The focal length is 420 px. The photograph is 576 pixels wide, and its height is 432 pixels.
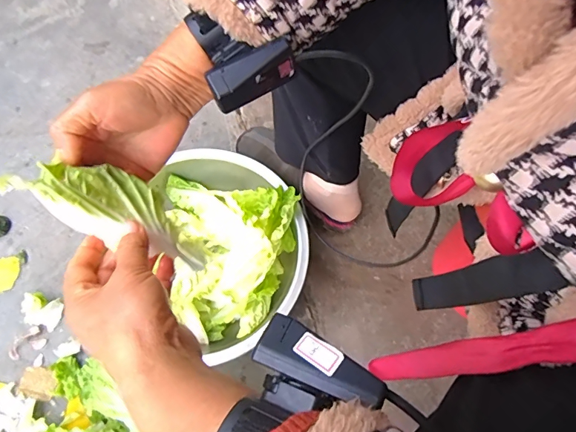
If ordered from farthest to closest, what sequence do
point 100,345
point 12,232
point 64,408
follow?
point 12,232, point 64,408, point 100,345

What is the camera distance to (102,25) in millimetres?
954

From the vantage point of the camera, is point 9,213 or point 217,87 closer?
point 217,87

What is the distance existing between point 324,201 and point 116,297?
0.48 metres

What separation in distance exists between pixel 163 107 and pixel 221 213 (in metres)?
0.39

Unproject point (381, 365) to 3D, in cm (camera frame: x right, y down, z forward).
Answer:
(10.6, 17.0, 47.9)

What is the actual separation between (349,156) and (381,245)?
197 millimetres

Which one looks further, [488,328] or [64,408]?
[64,408]

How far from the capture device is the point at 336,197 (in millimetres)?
677

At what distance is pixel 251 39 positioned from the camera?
1.036ft

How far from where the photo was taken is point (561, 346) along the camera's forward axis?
0.854ft

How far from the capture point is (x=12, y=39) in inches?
36.69

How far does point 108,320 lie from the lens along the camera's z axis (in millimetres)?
238

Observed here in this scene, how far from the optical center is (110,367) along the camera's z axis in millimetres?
226

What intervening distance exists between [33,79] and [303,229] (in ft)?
2.28

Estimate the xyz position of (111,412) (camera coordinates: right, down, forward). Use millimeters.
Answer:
(-248, 276, 578)

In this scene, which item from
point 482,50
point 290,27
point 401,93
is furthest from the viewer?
point 401,93

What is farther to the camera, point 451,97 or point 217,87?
point 451,97

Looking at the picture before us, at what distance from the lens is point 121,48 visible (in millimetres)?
921

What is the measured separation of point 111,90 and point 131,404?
0.699 ft

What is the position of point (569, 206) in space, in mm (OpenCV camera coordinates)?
(113, -4, 171)

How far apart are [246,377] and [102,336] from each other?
46.8cm

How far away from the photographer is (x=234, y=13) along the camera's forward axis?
30.3cm
